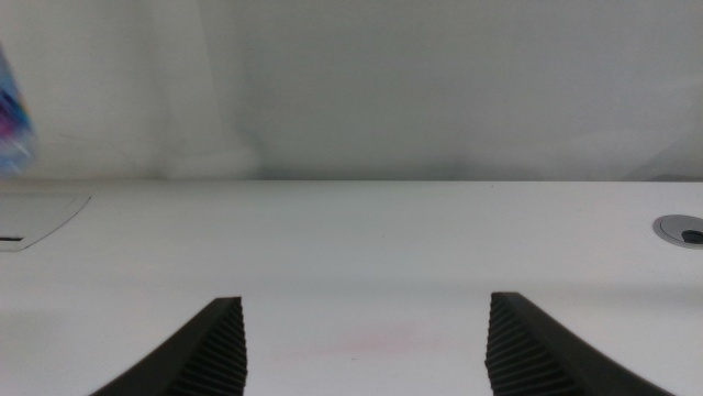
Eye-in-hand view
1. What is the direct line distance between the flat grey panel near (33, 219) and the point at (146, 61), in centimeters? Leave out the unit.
22.8
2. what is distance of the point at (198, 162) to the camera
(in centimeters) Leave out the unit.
64.9
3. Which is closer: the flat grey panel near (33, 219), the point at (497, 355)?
point at (497, 355)
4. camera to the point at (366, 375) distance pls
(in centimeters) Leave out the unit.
34.5
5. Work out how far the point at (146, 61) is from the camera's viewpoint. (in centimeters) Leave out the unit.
58.7
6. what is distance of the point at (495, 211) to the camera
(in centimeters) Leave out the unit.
53.8
